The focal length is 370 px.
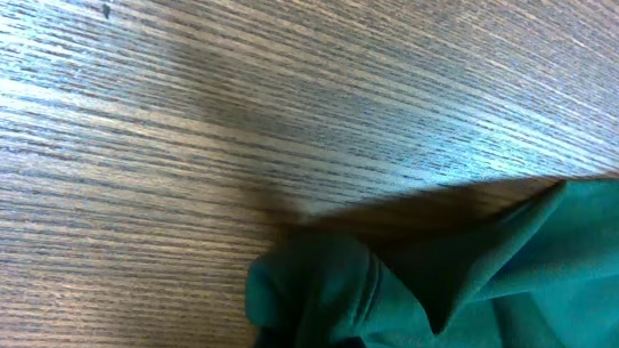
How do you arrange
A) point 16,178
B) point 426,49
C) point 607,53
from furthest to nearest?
point 607,53
point 426,49
point 16,178

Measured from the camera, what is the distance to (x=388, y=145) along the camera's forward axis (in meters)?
0.100

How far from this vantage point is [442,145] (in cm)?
10.6

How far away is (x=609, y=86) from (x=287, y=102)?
110mm

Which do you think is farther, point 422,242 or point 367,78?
point 422,242

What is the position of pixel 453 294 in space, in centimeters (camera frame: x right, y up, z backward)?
(4.4, -3.7, -11.3)

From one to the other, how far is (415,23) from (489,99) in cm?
3.4

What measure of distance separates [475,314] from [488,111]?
0.072 metres

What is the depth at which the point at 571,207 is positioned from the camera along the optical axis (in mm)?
130

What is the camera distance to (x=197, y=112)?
8.2cm

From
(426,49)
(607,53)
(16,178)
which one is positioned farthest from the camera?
(607,53)

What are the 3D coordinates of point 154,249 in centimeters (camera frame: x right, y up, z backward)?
(-3.7, -1.8, -8.7)

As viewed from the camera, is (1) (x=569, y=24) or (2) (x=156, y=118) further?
(1) (x=569, y=24)

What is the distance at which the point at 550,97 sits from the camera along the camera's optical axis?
0.114 m

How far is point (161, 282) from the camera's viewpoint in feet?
0.297

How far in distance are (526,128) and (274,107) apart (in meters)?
0.081

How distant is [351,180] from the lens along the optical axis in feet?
0.326

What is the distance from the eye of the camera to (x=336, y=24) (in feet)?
0.281

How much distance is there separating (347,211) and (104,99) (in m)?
0.064

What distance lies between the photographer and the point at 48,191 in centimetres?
7.6

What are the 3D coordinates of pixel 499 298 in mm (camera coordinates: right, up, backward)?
(68, -45, -131)

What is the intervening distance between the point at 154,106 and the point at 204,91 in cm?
1.1

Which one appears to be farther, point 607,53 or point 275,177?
point 607,53
